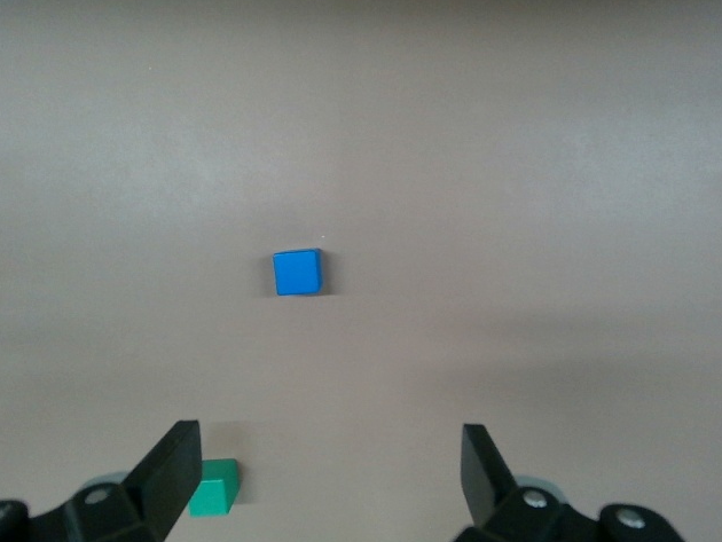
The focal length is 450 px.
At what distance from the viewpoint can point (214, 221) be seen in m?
0.56

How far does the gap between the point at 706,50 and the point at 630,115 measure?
0.370ft

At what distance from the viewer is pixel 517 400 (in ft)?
1.91

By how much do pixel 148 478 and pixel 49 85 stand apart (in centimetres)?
60.7

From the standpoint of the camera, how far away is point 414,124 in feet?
1.78

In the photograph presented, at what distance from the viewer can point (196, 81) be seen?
0.54m

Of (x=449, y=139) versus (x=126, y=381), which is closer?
(x=449, y=139)

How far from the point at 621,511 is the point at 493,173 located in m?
0.49

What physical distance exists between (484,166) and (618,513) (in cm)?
49.6

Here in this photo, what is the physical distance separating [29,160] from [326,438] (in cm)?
51.7

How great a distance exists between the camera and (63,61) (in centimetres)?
54.0

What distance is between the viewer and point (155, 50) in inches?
21.14

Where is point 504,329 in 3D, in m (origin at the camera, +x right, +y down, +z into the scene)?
(0.186, 0.076, 0.571)

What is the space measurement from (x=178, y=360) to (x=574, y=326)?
1.703 feet

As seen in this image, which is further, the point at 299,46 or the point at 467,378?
the point at 467,378

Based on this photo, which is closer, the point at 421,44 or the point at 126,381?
the point at 421,44

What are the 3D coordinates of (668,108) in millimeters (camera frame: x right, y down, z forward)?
(378, -200, 537)

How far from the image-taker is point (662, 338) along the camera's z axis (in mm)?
569

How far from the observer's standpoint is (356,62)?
0.54m

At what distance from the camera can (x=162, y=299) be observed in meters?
0.57

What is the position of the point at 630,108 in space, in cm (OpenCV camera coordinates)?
(33.1, -20.0, 53.7)
